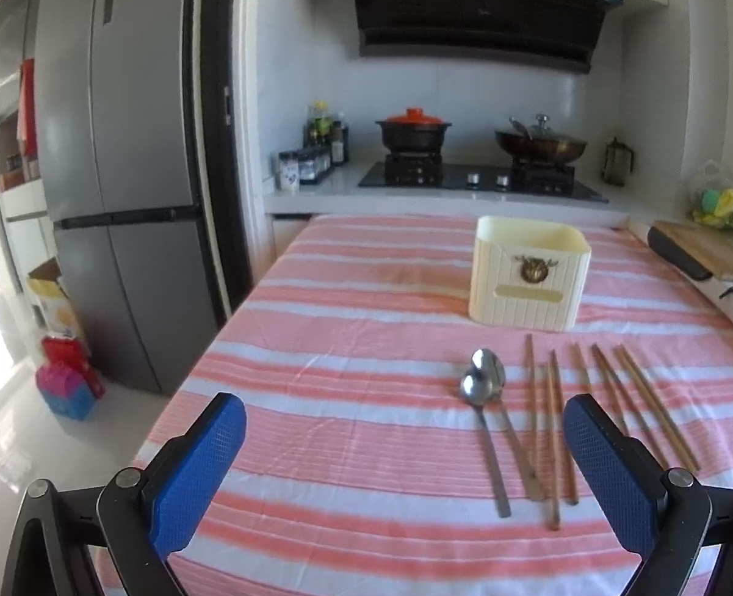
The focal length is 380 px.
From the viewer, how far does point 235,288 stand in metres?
1.06

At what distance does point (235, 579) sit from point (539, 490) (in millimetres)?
265

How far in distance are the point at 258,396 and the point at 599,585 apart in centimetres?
38.5

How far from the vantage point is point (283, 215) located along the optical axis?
1032 millimetres

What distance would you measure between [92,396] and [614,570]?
1.83 meters

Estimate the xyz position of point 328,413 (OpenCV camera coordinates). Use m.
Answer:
(-0.041, 0.121, 0.384)

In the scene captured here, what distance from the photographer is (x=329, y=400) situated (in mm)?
401

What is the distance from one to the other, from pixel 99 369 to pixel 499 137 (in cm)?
193.8

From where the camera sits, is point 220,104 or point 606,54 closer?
point 220,104

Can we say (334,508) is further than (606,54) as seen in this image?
No

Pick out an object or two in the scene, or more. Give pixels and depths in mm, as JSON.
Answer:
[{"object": "grey refrigerator", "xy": [120, 178], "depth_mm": 960}, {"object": "cream utensil holder", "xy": [528, 276], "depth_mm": 459}]

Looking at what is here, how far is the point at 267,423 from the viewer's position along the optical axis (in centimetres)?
37.0

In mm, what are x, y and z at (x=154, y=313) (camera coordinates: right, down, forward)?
(-752, 58, 1183)

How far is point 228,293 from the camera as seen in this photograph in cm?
107.2

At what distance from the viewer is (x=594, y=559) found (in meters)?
0.20

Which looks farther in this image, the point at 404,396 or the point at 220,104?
the point at 220,104

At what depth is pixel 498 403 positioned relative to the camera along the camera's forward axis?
0.38 metres

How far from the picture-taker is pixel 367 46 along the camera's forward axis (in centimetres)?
115.2
